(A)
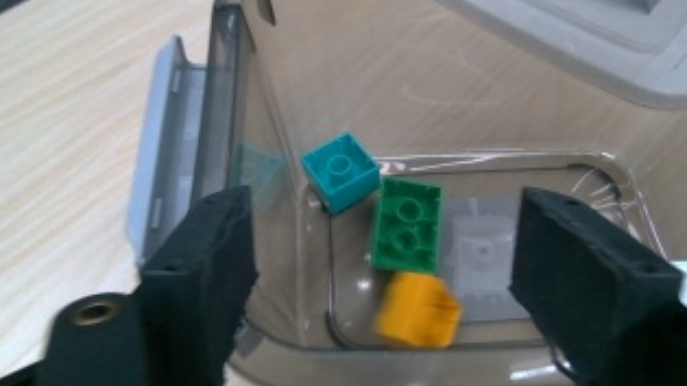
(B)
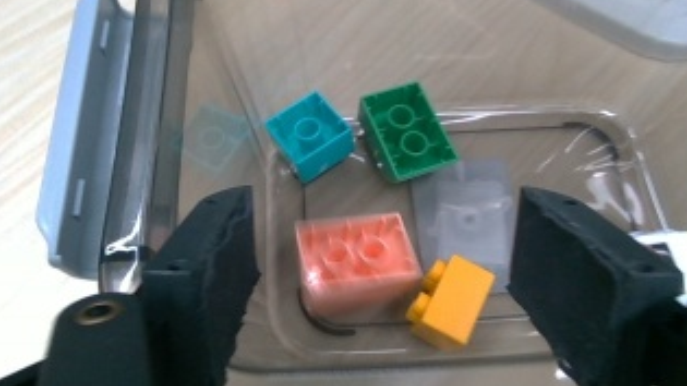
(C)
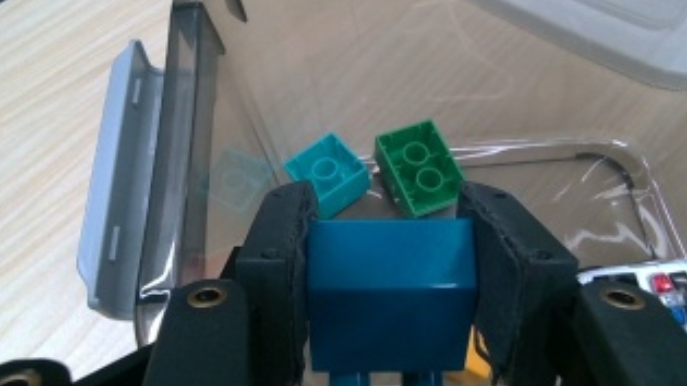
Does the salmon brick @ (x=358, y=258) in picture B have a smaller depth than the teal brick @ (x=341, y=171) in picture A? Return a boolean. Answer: True
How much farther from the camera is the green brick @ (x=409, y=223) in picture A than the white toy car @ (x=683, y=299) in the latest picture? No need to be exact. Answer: 54 millimeters.
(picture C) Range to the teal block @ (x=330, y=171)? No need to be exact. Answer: 243 millimeters.
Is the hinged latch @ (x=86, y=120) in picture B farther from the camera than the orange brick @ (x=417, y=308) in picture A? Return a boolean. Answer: False
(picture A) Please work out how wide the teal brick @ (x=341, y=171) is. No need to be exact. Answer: 35 millimeters.
